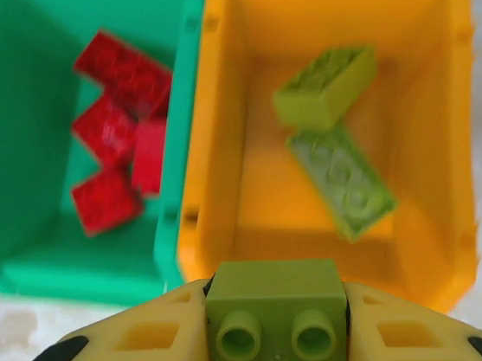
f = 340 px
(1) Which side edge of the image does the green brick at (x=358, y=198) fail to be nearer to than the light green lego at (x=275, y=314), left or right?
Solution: Left
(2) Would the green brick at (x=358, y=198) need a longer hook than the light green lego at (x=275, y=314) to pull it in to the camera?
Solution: Yes
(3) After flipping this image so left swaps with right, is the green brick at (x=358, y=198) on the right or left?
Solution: Left
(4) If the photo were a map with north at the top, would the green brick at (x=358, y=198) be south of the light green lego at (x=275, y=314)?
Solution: No
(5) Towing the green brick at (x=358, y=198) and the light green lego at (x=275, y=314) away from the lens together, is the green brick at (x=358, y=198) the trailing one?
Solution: No
